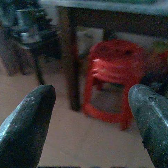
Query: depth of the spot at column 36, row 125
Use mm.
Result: It's roughly 66mm from the lens.
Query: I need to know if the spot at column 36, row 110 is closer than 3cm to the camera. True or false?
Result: False
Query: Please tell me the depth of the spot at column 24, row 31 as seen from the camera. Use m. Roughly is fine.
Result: Roughly 0.84m.
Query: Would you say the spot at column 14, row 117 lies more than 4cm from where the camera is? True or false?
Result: True
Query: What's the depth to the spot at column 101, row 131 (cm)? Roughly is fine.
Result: About 84cm from the camera.
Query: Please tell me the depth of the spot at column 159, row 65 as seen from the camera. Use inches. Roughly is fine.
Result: It's about 36in away.
